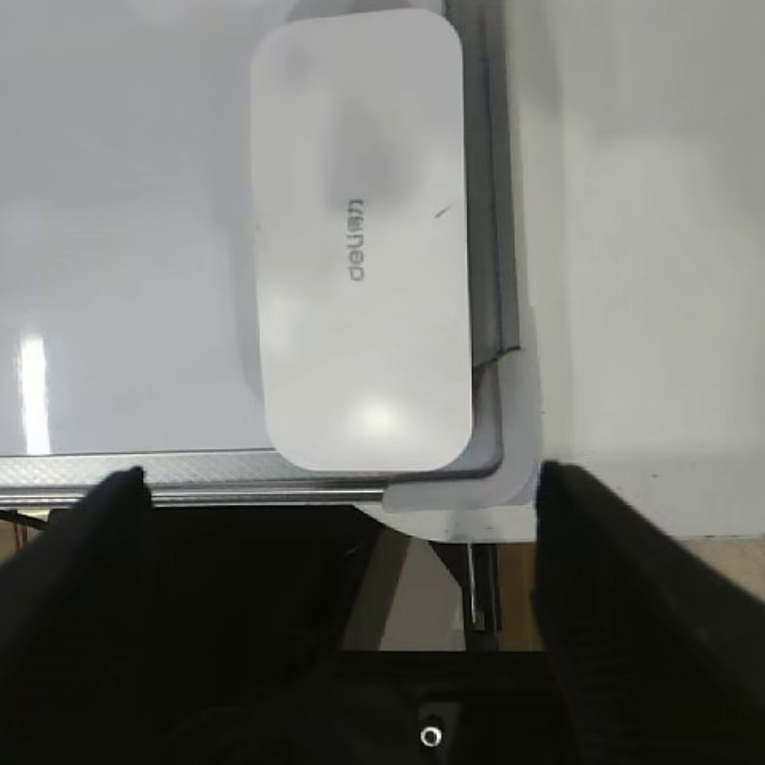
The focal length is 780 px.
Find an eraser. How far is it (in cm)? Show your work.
Location: (362, 238)
Edges: (253, 245), (466, 239)
Apparent size = √((466 − 253)² + (245 − 239)²) = 213 px
Real size ≈ 6.0 cm
Distance from the camera = focal length × real size ÷ apparent size = 780 × 6.0 ÷ 213 = 22.0 cm
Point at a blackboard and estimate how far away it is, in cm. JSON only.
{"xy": [40, 207], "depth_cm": 27.0}
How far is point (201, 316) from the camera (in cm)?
26.2
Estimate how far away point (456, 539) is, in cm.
25.5
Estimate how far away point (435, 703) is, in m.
0.260
